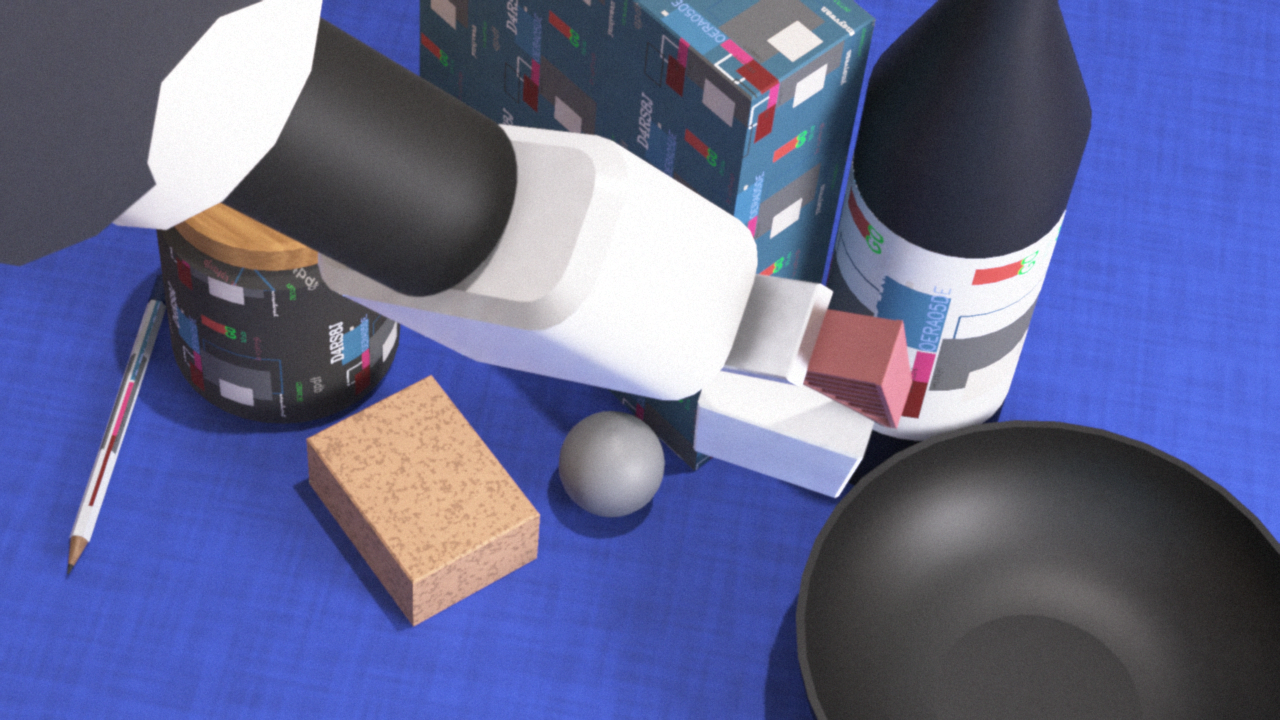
Q: how far away is the spot at column 991, row 529 from the camera in this shot
Measure in cm. Roughly is fine.
A: 97 centimeters
Q: Compute the depth of the pencil at column 117, row 423 in camera coordinates. Measure in cm. Roughly is fine.
A: 98 centimeters
Q: The spot at column 766, row 322 or the spot at column 386, row 712, farther from camera?
A: The spot at column 386, row 712
Q: What is the depth value of the ball at column 611, row 464? Measure in cm. Roughly is fine.
A: 95 centimeters
Q: Report the depth value at the box at column 423, row 499. Measure in cm. Roughly is fine.
A: 94 centimeters
Q: If I'm looking through this camera, how far away is the spot at column 263, row 690? Measure in cm. Roughly is fine.
A: 93 centimeters
Q: Find the depth of the spot at column 823, row 685. Measure in cm. Roughly is fine.
A: 91 centimeters
Q: Length of the straight line joining the spot at column 138, row 5 and the ball at column 611, row 464? Measure in cm. Roughly is fine.
A: 51 centimeters
